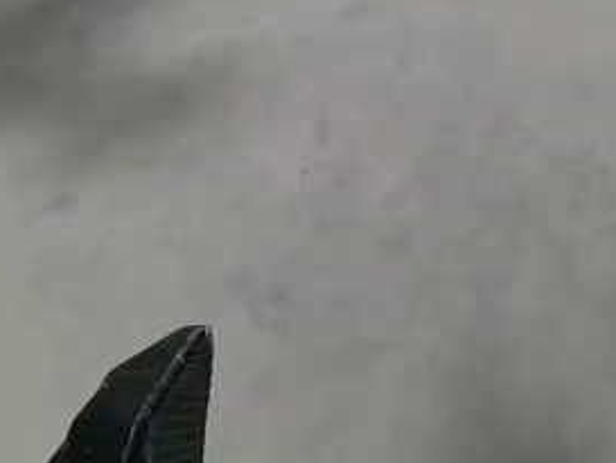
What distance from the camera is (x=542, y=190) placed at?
0.173 meters

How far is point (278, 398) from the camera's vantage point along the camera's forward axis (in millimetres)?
172

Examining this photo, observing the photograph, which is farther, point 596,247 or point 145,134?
point 145,134

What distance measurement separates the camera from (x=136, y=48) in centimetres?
26.7

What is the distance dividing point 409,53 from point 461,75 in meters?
0.018

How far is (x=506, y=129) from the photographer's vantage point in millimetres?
188

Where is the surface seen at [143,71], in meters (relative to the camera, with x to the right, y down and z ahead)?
(-0.047, -0.046, 0.258)

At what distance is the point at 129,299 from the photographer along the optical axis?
204mm

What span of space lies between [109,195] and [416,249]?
8.9 centimetres

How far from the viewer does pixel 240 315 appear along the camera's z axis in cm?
18.8

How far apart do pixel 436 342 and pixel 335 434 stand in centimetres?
2.5

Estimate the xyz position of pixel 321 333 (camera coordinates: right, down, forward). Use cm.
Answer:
(0.3, 2.0, 17.7)

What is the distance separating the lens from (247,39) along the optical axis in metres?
0.246

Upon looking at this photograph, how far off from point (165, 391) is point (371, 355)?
85 millimetres

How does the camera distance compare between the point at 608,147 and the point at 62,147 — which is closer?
the point at 608,147

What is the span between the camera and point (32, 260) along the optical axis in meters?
0.227

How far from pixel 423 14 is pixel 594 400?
0.378ft

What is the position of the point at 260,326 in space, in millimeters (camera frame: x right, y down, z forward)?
(-9, 20, 184)

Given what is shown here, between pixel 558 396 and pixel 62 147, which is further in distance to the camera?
pixel 62 147

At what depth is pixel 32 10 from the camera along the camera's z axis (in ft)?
1.011

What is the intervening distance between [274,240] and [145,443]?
4.65 inches
